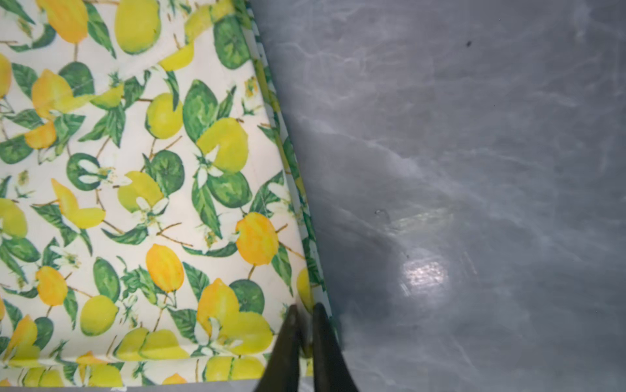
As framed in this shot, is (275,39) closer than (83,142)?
Yes

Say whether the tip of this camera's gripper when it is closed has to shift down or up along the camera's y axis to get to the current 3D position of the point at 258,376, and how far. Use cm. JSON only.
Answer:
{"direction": "down", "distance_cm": 3.9}

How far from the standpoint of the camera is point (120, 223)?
12.9 cm

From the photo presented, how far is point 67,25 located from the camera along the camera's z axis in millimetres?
120

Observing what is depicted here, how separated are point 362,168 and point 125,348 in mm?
173

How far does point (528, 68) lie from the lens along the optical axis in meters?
0.085

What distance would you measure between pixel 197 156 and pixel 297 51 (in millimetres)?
69

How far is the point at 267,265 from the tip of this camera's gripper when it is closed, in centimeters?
2.8

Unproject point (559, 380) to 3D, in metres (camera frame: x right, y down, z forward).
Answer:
(0.107, 0.075, 0.093)

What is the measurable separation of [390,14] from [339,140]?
0.053 metres

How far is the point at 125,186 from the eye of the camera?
12.5 centimetres

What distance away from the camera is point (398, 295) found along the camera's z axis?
10.3 centimetres

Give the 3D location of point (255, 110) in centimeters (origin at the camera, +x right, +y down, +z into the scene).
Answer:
(-2.3, -3.4, 10.1)

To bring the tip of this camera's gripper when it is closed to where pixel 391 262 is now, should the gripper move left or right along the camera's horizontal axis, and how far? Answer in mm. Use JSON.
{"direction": "right", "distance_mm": 41}

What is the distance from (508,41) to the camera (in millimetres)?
85

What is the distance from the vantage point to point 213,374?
4.69 inches

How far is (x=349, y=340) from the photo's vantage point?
0.360 feet

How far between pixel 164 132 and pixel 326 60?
8.9 cm

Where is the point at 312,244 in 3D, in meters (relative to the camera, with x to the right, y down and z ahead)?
(0.003, 0.025, 0.106)

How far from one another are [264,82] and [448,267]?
0.113 m

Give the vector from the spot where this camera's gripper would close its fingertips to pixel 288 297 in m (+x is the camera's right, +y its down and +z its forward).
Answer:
(-0.008, 0.000, 0.015)

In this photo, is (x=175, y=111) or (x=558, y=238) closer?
(x=558, y=238)

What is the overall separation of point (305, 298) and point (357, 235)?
3.6 cm

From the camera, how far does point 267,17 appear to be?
0.336 feet
